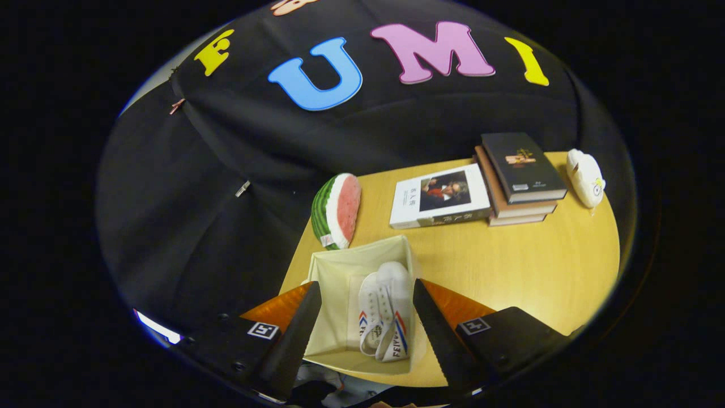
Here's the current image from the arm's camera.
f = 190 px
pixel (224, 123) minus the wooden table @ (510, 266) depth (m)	0.307
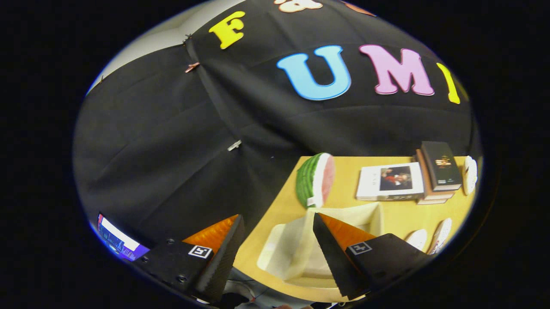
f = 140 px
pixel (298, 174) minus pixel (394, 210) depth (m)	0.281
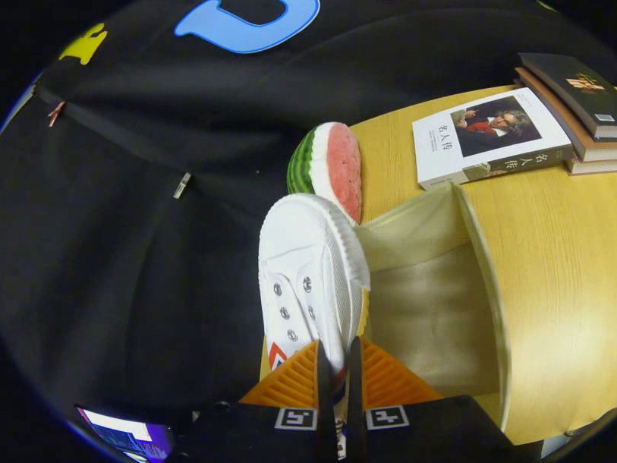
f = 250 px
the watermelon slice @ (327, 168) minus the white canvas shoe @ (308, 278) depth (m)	0.316
